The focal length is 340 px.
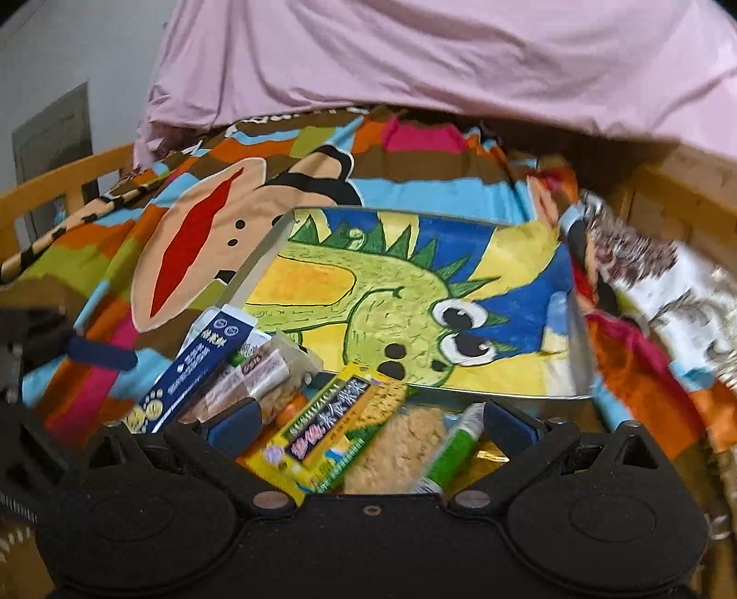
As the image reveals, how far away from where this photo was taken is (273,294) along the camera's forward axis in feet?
1.269

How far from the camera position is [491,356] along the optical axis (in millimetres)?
302

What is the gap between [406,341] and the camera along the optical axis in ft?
1.069

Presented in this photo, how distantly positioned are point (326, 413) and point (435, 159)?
428mm

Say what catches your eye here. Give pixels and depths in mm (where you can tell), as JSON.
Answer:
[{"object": "pink sheet", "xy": [414, 60], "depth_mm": 505}, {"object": "blue sachet", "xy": [193, 369], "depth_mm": 255}, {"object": "beige cracker pack", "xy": [396, 452], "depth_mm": 216}, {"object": "shallow metal tray", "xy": [581, 350], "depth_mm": 266}, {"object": "green tube", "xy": [456, 447], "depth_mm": 200}, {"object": "clear-wrapped bar", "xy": [262, 378]}]

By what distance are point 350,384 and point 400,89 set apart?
0.557 m

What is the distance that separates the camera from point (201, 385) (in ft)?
0.829

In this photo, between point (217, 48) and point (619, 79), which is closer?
point (619, 79)

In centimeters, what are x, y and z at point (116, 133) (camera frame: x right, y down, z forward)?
(-101.2, -73.1, 93.0)

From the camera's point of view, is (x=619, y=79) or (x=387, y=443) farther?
(x=619, y=79)

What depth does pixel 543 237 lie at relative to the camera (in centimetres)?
38.4

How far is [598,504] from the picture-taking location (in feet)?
0.153

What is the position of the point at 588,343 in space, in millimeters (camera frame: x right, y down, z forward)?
(190, 22, 258)

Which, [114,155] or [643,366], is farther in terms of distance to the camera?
[114,155]

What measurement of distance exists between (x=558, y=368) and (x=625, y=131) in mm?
473

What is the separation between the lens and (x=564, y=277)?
330mm

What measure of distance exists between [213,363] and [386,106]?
0.535 meters

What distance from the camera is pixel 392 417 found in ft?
0.767
